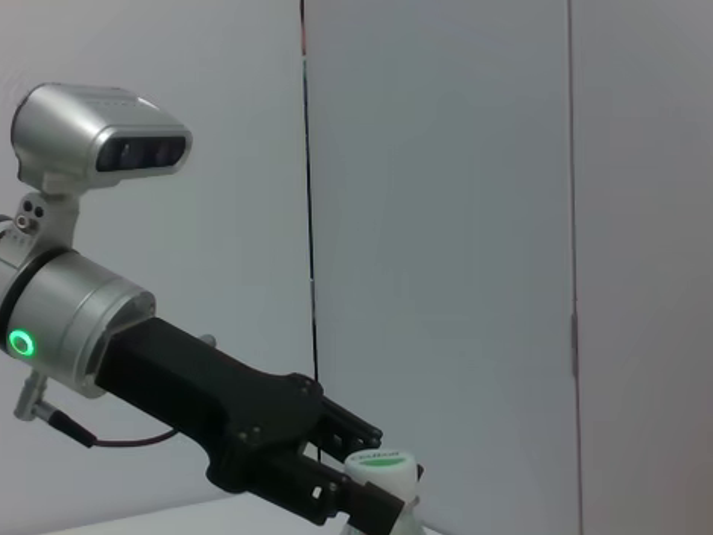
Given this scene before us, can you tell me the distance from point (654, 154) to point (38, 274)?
0.405m

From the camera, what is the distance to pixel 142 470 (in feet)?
3.091

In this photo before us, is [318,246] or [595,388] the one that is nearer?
[595,388]

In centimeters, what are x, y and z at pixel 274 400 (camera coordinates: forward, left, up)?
(41.0, 3.7, -6.0)

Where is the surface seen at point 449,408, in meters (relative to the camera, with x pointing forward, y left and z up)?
(0.832, -0.084, -0.127)

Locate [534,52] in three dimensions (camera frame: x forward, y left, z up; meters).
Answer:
(0.709, -0.135, 0.164)

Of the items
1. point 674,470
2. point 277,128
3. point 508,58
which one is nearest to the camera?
point 674,470

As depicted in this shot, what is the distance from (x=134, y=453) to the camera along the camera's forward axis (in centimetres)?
93.8

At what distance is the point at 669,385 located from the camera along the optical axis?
62.2 centimetres

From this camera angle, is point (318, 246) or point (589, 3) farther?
point (318, 246)

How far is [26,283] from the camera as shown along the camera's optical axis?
412mm

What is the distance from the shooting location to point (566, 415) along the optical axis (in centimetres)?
70.7

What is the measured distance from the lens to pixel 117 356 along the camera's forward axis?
409 millimetres

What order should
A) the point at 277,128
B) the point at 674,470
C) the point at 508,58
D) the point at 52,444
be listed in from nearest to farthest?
the point at 674,470, the point at 508,58, the point at 52,444, the point at 277,128

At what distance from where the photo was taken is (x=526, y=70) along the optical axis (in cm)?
71.7

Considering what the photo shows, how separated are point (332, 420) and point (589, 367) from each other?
0.309m

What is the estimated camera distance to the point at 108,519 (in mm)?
928

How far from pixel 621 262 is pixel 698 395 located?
0.105m

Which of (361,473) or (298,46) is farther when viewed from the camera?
(298,46)

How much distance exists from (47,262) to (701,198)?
399mm

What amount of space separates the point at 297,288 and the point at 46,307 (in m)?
0.616

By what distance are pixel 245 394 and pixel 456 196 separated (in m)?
0.435

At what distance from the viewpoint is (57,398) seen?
90.0 centimetres
